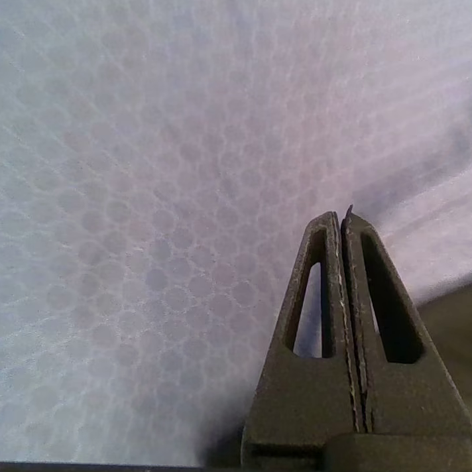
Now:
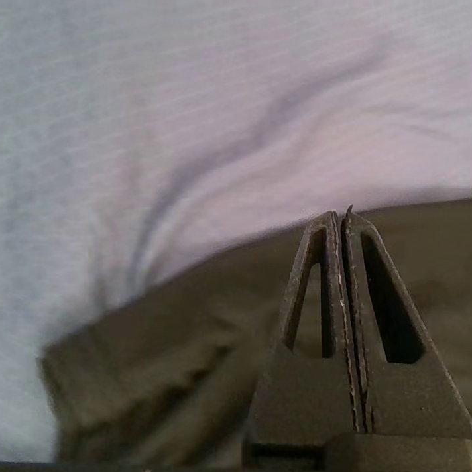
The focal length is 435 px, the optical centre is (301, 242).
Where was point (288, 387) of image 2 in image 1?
on the gripper
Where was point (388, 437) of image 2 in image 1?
on the gripper
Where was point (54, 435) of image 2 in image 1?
out of view
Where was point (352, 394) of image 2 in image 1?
on the gripper
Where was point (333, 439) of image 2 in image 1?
on the gripper
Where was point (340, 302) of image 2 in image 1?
on the gripper
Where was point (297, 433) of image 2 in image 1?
on the gripper
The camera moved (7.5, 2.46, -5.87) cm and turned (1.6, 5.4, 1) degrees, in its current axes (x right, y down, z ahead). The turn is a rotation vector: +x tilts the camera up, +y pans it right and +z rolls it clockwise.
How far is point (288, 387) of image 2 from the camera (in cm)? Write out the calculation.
Match in image 1: it moves with the camera, so can't triangulate
Depth by eye ≈ 7.7 cm
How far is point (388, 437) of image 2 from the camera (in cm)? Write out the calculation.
Match in image 1: it moves with the camera, so can't triangulate
Depth by eye ≈ 6.6 cm
